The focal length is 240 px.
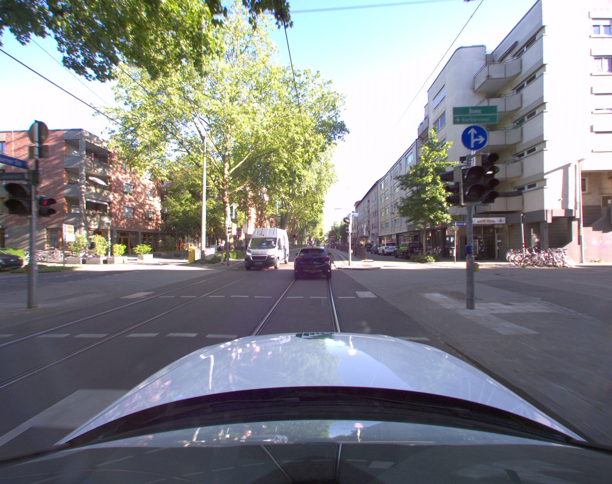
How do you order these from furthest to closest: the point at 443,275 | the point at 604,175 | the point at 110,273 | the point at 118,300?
the point at 604,175 > the point at 110,273 > the point at 443,275 > the point at 118,300

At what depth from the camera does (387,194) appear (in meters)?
45.3

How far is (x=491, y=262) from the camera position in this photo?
1706cm

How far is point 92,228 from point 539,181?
4217cm

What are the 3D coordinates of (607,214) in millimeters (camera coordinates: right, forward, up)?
(21547, 16291, 1906)

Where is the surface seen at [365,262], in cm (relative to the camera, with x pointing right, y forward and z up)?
(455, 1782, -154)

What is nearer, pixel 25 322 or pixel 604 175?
pixel 25 322

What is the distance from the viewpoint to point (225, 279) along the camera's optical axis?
10.7 meters

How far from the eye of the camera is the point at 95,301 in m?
6.86

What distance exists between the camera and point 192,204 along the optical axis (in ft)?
135

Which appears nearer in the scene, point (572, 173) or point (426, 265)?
point (426, 265)

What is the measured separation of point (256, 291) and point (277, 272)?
206 inches

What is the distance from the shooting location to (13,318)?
207 inches

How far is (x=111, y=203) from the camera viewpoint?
29244 millimetres

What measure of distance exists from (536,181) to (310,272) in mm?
19470

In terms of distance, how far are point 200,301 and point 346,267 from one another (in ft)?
30.1

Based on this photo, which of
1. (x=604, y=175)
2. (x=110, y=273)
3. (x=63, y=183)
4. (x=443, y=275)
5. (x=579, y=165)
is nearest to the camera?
(x=443, y=275)

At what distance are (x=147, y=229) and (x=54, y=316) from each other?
114 feet

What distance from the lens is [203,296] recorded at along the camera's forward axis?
7099 millimetres

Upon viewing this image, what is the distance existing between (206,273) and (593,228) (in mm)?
26282

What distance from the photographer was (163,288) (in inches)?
349

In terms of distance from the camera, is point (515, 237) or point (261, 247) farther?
point (515, 237)

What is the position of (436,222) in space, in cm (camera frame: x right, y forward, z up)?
(1004, 1785, 148)
